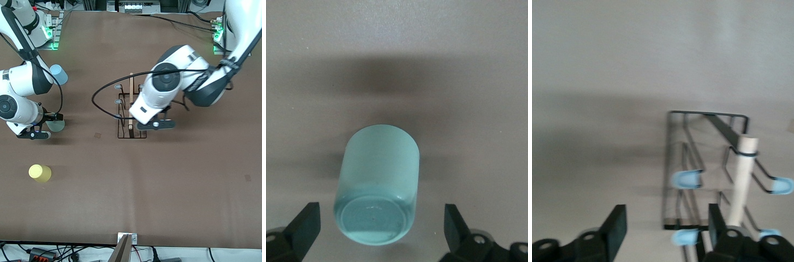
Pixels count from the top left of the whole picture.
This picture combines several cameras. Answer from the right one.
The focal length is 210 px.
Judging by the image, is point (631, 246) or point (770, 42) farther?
point (631, 246)

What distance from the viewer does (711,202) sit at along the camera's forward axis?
397 mm

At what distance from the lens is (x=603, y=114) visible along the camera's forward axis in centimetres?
35.5

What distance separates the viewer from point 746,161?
0.620ft

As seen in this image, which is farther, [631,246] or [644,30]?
[631,246]

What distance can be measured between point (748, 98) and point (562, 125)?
0.310 metres

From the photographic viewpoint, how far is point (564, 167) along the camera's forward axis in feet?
1.258

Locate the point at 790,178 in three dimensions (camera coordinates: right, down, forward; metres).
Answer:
(0.243, 0.091, 0.381)

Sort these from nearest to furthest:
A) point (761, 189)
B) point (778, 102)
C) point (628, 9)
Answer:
point (628, 9)
point (778, 102)
point (761, 189)

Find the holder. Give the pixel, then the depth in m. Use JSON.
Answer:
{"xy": [678, 163], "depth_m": 0.377}

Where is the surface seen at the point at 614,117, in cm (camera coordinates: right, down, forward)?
(-7.9, -2.2, 35.6)

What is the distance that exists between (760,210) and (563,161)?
14.96 inches

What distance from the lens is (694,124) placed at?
1.165 feet

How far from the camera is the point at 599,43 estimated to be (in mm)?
325

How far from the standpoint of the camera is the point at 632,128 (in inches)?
14.19

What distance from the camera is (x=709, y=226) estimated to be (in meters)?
0.143

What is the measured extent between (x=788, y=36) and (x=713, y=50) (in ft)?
0.391

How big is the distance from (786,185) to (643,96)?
0.238m
